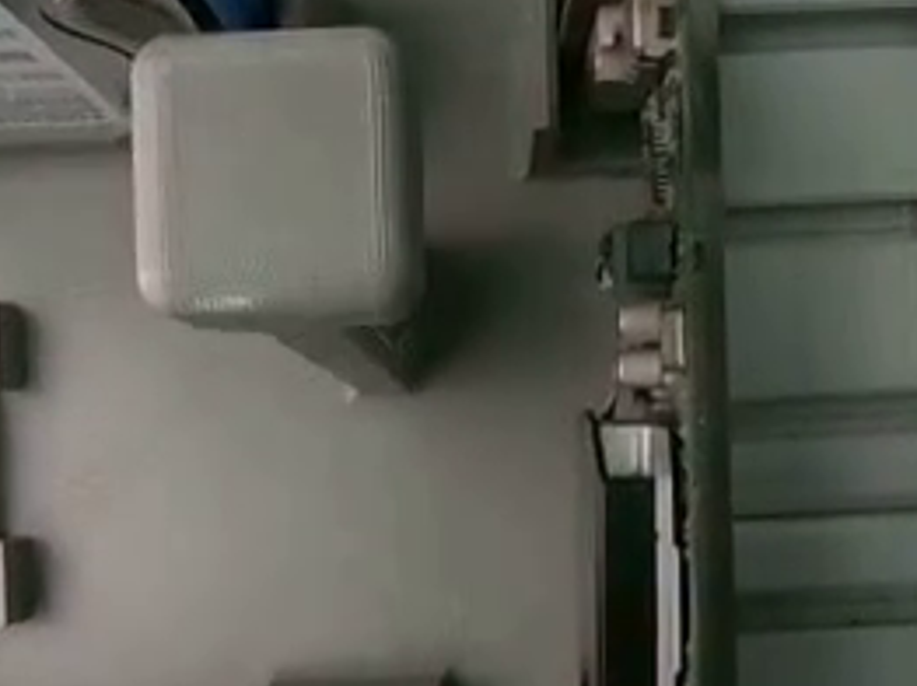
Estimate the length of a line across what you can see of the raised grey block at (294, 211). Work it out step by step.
Actual size ≈ 2.9 cm
Edge pixels: (136, 219), (422, 206)
Size in the image = √((422 - 136)² + (219 - 206)²) = 286 px
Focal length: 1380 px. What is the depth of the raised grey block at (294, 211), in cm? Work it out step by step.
Depth = focal length × actual size / size in the image = 1380 × 2.9 / 286 = 14.0 cm
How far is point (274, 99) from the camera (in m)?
0.139
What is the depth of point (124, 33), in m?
0.205
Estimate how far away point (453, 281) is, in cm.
27.8
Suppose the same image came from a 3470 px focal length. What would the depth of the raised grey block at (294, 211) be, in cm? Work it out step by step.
Depth = focal length × actual size / size in the image = 3470 × 2.9 / 286 = 35.2 cm
